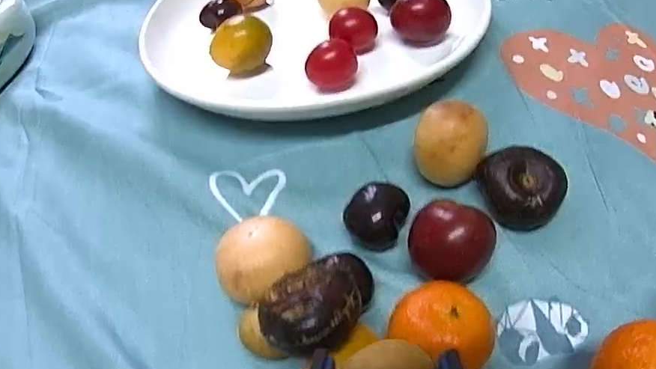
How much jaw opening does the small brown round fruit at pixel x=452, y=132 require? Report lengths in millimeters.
Side to side, the width of the small brown round fruit at pixel x=452, y=132 is about 38 millimetres.

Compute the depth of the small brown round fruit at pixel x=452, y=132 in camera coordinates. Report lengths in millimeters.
The range from the camera to the small brown round fruit at pixel x=452, y=132 is 218 millimetres.

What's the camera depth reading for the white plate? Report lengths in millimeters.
The white plate lies at roughly 290 millimetres from the camera.

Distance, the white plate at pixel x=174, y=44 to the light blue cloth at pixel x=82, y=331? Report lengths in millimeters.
A straight line from the white plate at pixel x=174, y=44 to the light blue cloth at pixel x=82, y=331 would be 212 millimetres long.

